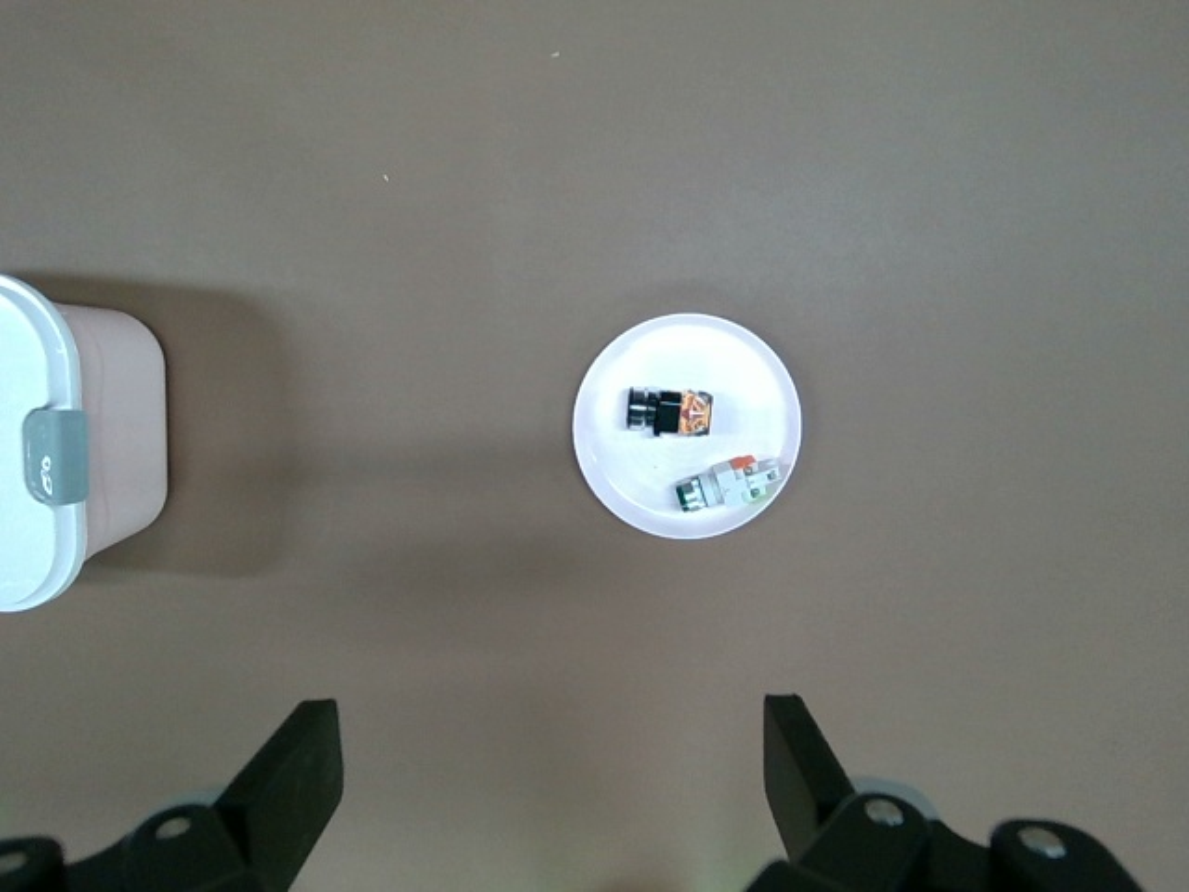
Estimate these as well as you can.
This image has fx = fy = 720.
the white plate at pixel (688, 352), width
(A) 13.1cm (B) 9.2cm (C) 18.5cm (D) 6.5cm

(C)

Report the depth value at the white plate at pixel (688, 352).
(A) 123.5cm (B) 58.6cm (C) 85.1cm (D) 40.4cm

(B)

